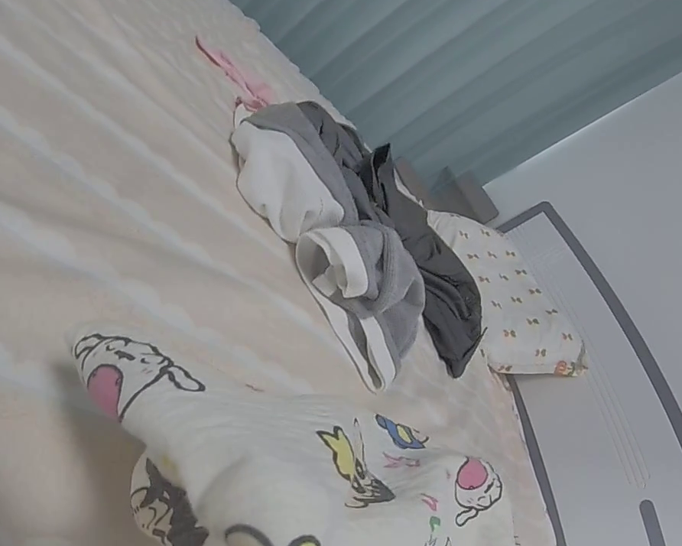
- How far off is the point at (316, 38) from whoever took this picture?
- Roughly 54.2in.
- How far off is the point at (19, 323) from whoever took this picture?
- Roughly 5.8in.
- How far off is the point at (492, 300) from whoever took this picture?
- Roughly 46.0in.
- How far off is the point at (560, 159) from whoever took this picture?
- Roughly 68.0in.
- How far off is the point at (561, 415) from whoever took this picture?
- Roughly 42.9in.
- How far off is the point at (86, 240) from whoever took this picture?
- Roughly 8.2in.
